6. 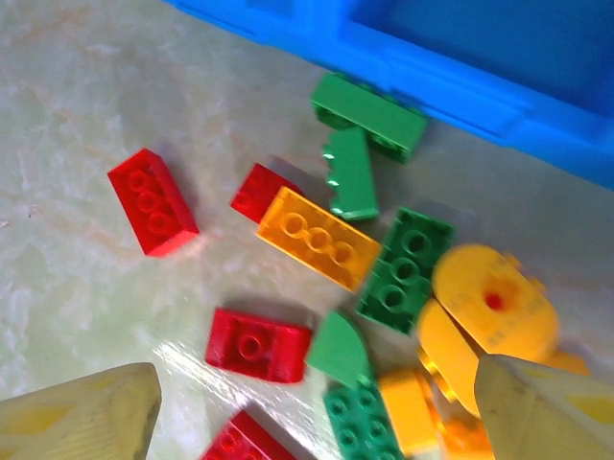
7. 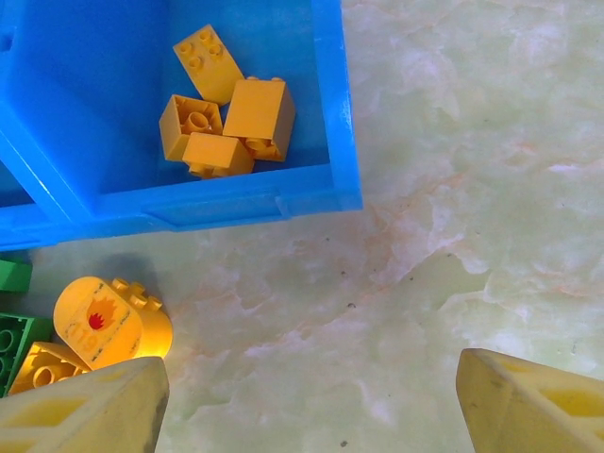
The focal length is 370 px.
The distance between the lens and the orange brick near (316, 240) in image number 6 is 212 millimetres.
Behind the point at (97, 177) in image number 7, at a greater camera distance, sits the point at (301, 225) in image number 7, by 31 millimetres.
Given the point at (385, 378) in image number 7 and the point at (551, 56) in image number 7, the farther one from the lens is the point at (551, 56) in image number 7.
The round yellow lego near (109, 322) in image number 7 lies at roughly 202 millimetres from the camera.
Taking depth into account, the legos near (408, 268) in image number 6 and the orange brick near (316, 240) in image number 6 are 52 millimetres apart.
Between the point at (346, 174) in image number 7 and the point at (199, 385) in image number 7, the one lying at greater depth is the point at (199, 385) in image number 7.
